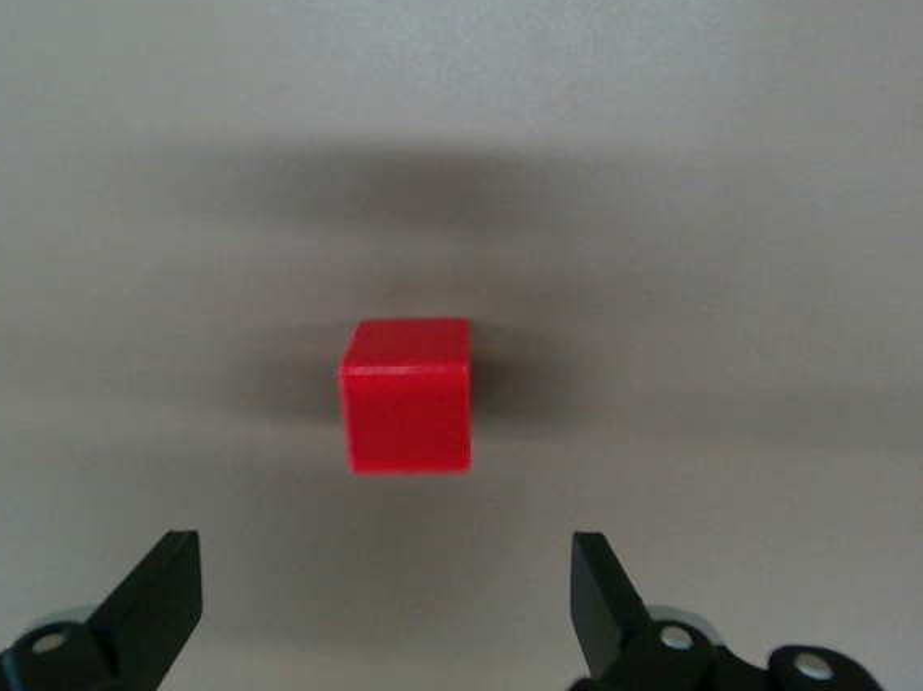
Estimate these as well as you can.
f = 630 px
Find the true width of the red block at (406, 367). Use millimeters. 48
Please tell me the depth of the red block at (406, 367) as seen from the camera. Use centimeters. 23.5
